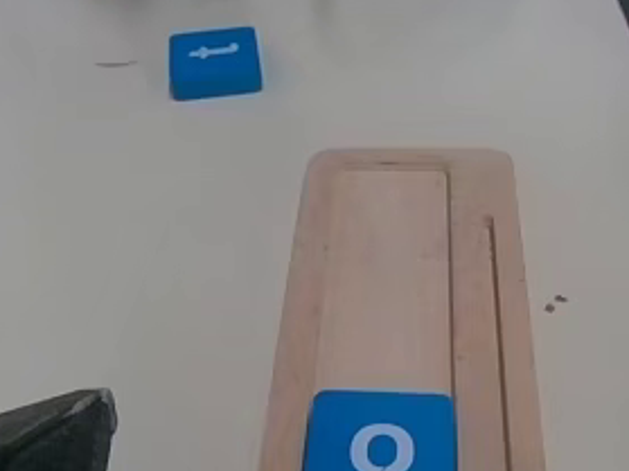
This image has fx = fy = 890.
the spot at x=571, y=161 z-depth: 272 mm.
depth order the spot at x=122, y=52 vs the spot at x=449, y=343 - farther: The spot at x=122, y=52.
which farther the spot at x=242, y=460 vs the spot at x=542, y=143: The spot at x=542, y=143.
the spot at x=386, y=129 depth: 290 mm.
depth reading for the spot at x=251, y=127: 296 mm.
